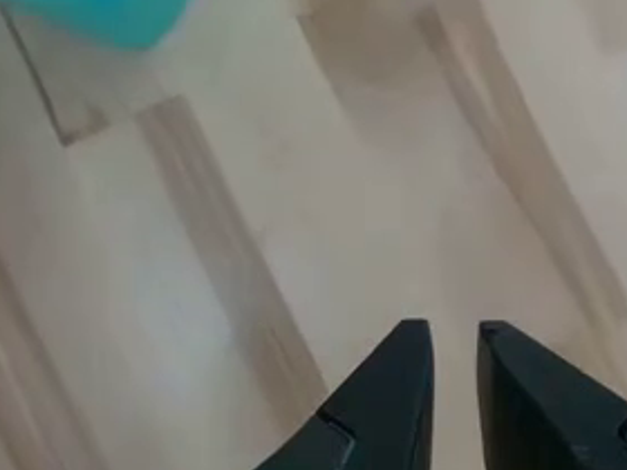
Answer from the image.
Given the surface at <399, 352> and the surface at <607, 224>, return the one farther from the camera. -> the surface at <607, 224>
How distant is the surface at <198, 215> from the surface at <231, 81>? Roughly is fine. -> approx. 5 cm
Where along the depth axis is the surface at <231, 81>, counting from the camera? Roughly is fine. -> approx. 25 cm
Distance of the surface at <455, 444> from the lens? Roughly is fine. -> approx. 23 cm
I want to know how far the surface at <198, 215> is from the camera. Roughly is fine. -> approx. 24 cm
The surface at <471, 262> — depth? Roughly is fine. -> approx. 24 cm
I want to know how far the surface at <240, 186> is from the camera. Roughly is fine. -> approx. 24 cm
